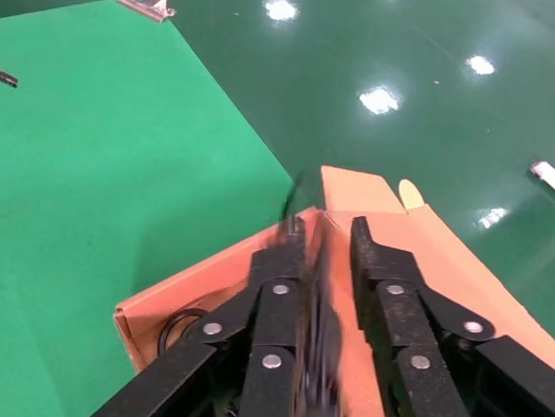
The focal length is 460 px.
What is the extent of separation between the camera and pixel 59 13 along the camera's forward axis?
0.600 metres

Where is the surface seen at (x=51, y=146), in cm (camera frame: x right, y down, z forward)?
(-22.2, -6.0, 46.4)

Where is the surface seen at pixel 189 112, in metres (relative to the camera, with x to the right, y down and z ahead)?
(-0.097, -0.106, 0.524)

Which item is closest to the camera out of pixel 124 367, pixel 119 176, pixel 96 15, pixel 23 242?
pixel 124 367

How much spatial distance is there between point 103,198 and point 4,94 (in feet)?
0.580

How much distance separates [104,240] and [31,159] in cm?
12.0

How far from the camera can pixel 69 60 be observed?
546 mm

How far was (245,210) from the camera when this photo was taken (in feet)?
1.485

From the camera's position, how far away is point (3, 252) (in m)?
0.387

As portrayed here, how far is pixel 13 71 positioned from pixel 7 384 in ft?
1.148

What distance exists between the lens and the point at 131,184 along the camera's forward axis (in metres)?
0.450

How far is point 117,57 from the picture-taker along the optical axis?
564 millimetres

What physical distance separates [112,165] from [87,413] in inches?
9.17

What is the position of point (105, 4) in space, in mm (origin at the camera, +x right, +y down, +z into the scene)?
(-227, -269, 627)

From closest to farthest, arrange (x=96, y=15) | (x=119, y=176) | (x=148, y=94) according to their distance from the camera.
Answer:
1. (x=119, y=176)
2. (x=148, y=94)
3. (x=96, y=15)

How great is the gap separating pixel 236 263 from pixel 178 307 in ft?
0.185

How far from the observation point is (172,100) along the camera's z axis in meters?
0.532

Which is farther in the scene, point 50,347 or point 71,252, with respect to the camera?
point 71,252

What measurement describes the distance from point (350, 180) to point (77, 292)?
265mm

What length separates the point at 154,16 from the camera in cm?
62.4

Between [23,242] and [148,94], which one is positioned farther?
[148,94]

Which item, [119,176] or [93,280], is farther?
[119,176]

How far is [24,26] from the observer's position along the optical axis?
57.1cm
